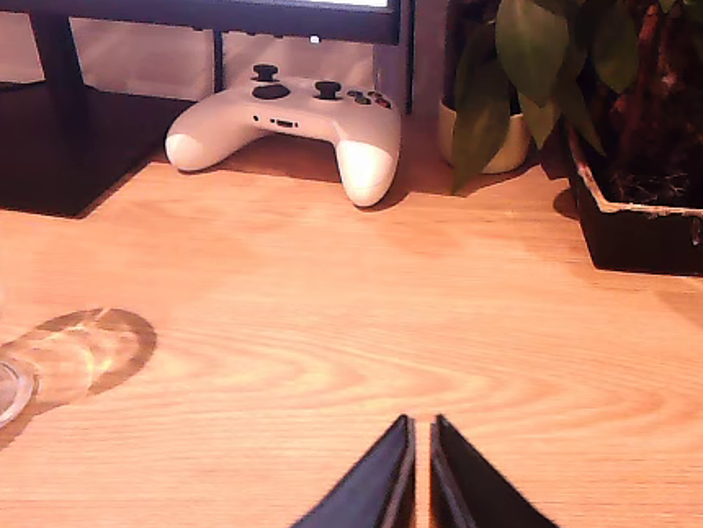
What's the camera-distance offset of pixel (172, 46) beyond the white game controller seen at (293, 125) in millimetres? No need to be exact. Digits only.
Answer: 104
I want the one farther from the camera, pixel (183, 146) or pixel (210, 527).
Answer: pixel (183, 146)
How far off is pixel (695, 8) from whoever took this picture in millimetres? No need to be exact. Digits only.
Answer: 347
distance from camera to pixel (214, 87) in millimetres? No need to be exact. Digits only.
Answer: 611
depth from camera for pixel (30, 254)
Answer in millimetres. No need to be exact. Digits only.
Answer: 426
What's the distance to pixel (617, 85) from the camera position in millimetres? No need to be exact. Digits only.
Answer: 392
